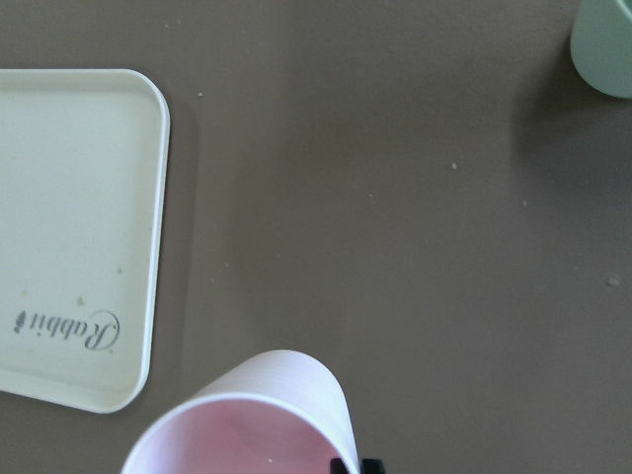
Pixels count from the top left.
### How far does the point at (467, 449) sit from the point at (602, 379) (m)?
Estimated: 0.079 m.

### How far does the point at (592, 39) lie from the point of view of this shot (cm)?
It's about 21.4 cm away.

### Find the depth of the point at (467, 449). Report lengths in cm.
Depth: 25.0 cm.

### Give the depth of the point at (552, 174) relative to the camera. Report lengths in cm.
That's 24.2 cm.

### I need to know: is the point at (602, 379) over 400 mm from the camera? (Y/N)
N

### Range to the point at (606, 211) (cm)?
23.5 cm, roughly.

